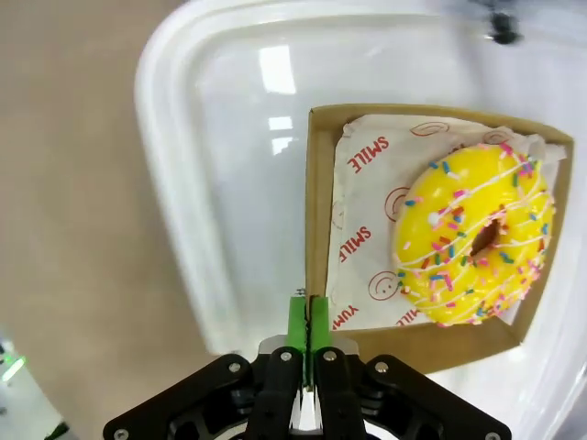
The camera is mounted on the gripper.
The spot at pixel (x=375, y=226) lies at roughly 16cm from the camera.
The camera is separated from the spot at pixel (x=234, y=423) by 10cm.
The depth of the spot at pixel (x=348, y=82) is 14cm.
